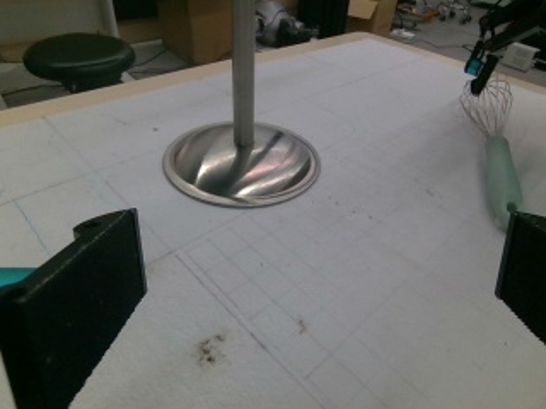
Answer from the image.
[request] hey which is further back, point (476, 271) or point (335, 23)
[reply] point (335, 23)
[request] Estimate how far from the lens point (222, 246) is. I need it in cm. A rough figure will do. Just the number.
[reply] 26
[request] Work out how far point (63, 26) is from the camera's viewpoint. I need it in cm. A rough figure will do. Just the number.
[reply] 168
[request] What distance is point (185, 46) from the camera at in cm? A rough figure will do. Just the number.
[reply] 222
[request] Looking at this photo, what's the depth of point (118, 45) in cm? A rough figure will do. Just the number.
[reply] 119
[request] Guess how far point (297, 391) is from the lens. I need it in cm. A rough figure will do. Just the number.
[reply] 19
